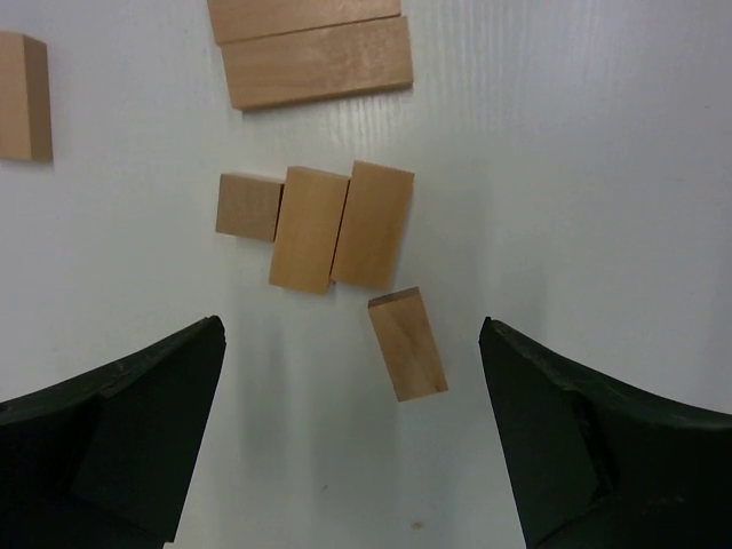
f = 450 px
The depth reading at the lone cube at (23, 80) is 0.184 m.
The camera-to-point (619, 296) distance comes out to 0.211 m.
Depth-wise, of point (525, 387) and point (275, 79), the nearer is point (525, 387).
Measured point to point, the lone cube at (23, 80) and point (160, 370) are 0.161 m apart.
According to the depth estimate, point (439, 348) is 0.220 m from the camera.
